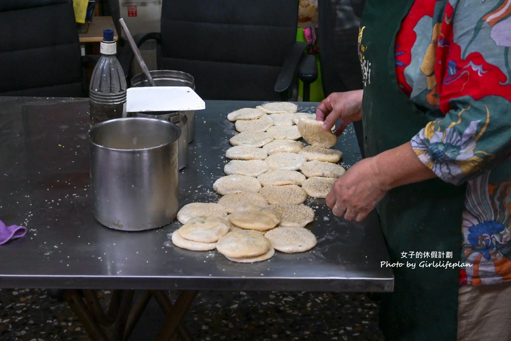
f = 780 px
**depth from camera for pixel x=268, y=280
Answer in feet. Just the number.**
4.6

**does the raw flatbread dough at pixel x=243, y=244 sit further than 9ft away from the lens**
No

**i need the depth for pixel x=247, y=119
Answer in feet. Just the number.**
6.7

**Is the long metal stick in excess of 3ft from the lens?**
Yes

